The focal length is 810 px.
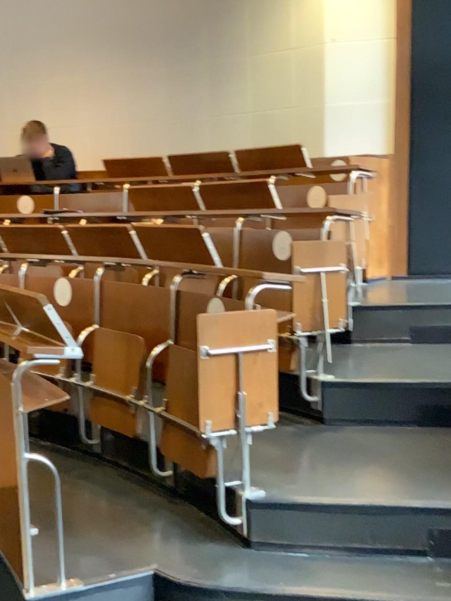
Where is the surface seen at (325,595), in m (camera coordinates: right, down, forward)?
(0.31, 0.91, 2.45)

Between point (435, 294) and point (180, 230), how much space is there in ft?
5.95

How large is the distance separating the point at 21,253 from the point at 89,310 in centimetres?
82

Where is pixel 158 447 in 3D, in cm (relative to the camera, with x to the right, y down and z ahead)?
(-29, 62, 339)

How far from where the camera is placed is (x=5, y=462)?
291 cm

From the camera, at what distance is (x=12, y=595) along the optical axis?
302cm

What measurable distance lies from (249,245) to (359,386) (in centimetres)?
83

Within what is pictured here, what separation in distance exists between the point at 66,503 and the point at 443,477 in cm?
149

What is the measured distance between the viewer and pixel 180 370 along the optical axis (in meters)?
3.40

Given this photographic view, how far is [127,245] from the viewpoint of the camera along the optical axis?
4049 millimetres

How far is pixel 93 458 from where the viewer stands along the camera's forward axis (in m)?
3.80

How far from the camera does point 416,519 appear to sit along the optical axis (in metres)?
2.69

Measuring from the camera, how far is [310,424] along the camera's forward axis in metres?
3.67

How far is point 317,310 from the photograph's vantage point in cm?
349

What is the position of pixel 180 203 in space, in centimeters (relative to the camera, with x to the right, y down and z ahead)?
(-27, -58, 489)

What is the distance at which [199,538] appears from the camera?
2.93 metres
